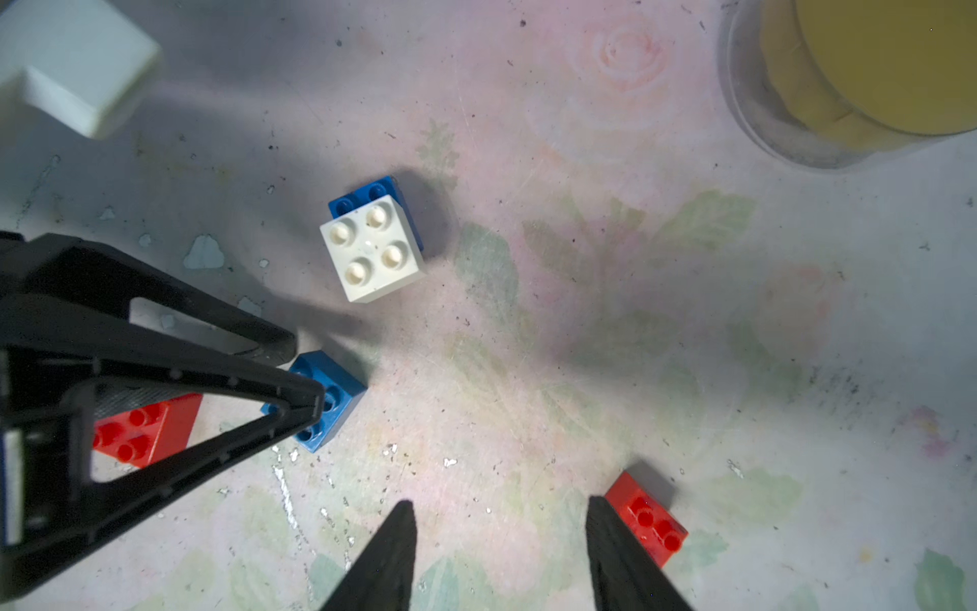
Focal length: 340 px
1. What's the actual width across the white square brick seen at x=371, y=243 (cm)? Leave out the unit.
3.4
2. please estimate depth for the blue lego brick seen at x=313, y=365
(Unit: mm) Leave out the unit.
162
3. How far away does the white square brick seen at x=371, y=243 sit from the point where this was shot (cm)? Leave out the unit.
14.3
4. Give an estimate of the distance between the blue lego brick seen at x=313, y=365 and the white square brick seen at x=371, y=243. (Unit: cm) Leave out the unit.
6.4
